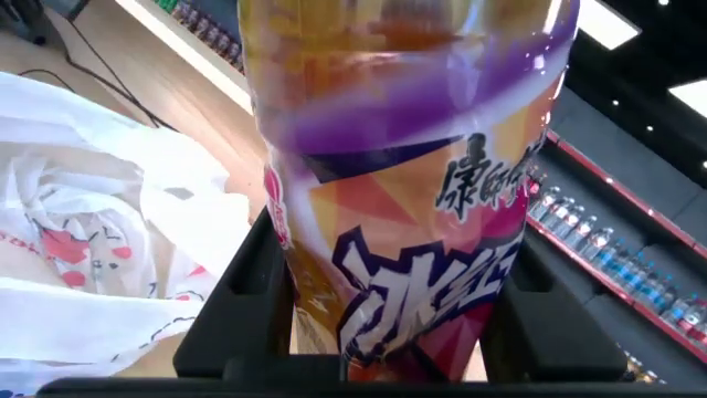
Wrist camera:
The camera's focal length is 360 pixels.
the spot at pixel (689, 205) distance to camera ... 6.4 ft
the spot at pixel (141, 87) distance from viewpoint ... 2.0 ft
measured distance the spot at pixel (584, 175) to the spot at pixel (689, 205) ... 2.1 ft
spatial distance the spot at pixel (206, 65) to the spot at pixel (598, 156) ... 7.4 ft
